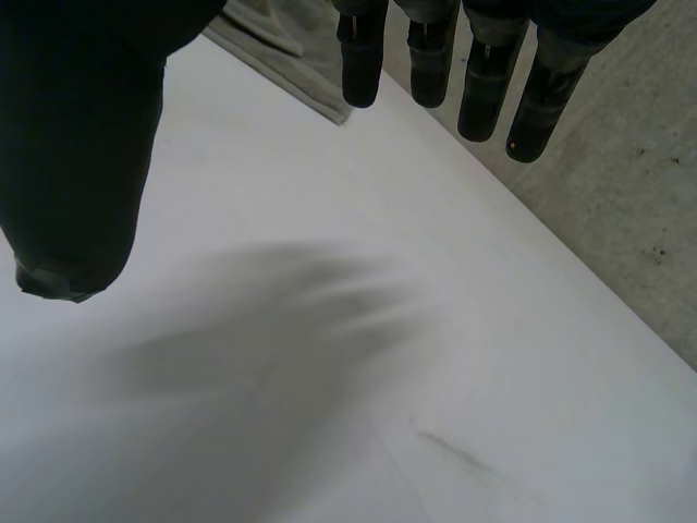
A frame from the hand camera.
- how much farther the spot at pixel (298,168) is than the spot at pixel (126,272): 15 cm
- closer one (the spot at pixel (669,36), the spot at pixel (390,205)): the spot at pixel (390,205)
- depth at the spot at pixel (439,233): 38 cm
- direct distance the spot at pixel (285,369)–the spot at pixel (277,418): 2 cm
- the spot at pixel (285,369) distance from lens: 18 cm
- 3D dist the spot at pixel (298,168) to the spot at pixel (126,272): 17 cm
